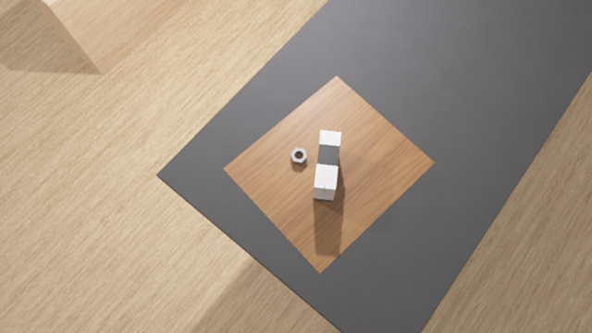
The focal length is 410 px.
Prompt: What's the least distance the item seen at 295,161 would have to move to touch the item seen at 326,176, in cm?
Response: 2.7

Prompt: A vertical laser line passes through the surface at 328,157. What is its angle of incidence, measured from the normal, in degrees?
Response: 0

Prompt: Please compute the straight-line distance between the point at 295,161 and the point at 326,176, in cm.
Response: 13.2

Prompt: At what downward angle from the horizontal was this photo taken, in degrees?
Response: 69

